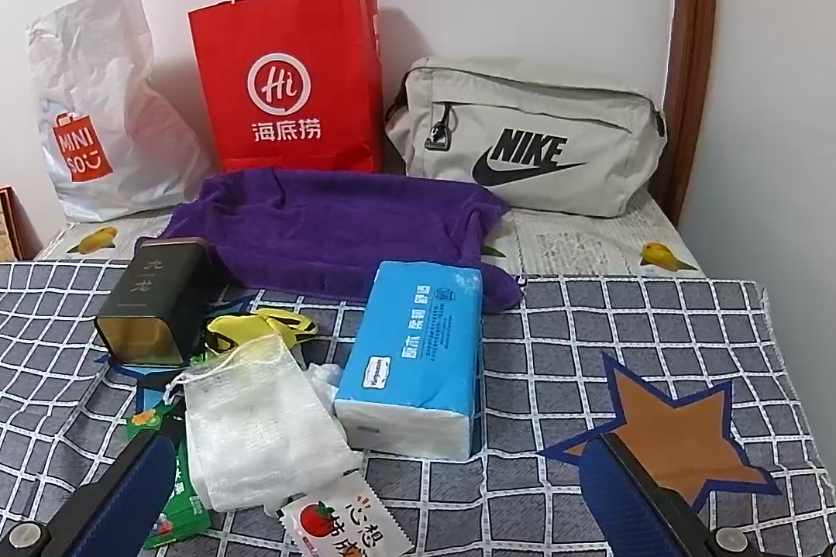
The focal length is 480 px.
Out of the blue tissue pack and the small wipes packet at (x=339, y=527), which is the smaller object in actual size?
the small wipes packet
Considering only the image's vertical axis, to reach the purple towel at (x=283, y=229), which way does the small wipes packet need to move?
up
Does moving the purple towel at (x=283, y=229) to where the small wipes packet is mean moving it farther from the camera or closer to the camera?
closer
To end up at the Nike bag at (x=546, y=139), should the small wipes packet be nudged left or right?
right
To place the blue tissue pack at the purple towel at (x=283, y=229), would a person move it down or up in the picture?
up
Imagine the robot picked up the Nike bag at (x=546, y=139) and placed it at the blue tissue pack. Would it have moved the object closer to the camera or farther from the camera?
closer
